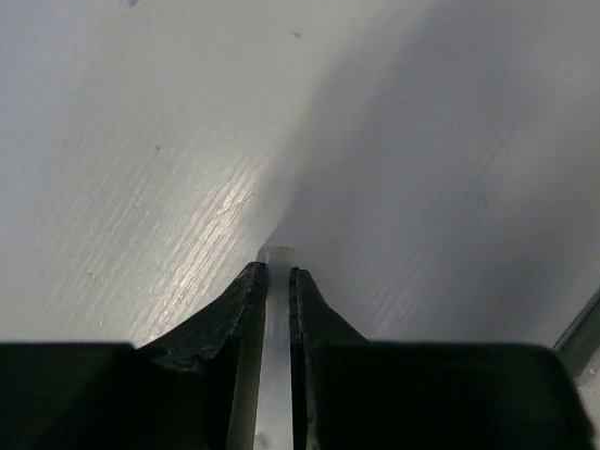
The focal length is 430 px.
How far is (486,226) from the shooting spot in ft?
0.484

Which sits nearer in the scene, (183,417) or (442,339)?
(183,417)

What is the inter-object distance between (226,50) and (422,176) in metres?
0.078

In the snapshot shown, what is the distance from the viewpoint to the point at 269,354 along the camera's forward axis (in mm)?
154

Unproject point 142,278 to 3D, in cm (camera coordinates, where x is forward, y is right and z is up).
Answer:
(15.3, -5.7, -2.0)

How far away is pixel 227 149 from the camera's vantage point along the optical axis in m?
0.146

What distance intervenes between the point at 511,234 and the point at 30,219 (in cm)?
17.0

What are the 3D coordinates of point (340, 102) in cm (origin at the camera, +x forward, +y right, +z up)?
(14.2, 1.4, 4.1)

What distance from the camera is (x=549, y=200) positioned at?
146 mm

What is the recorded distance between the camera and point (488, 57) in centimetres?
13.9

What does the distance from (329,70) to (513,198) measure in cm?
7.6

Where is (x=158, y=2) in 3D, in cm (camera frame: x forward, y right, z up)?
(13.9, -4.7, 7.3)

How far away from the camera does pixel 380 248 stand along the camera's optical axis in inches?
5.88

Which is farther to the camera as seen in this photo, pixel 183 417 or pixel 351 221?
pixel 351 221

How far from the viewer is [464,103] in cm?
14.1

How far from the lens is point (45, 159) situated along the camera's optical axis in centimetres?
14.8

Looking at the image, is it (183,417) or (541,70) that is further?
(541,70)

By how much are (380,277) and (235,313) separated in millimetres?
68

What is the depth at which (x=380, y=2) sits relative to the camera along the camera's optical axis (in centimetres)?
13.7

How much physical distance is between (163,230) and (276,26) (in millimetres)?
79
